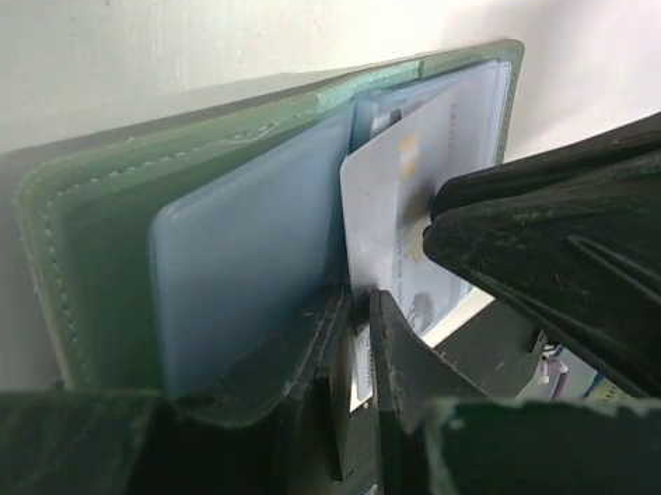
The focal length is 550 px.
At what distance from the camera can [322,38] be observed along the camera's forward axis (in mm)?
116

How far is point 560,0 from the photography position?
18.9cm

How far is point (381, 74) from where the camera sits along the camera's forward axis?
13.0cm

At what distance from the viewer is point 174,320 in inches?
4.19

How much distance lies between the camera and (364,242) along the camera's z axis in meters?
0.143

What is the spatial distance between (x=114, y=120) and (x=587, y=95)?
0.230 metres

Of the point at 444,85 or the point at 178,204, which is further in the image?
the point at 444,85

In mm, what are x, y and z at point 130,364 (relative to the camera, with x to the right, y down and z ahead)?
(-39, 23, 111)

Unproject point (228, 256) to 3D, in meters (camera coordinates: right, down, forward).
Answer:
(-0.020, 0.002, 0.112)

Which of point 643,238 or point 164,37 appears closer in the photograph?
point 164,37

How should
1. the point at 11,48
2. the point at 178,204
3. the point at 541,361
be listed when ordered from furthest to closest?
the point at 541,361 > the point at 178,204 > the point at 11,48

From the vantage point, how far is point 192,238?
0.102 meters

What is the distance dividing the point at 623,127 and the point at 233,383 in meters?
0.120

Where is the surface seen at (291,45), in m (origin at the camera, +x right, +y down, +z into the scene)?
(-0.008, -0.041, 0.111)

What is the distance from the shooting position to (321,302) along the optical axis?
0.127m

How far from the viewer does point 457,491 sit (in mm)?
30

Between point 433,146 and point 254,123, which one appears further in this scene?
point 433,146

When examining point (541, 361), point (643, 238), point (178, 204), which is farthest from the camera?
point (541, 361)

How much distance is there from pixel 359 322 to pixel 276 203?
53mm

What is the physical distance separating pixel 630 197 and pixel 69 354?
11.6 centimetres

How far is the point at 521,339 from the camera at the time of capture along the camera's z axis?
13.71 inches
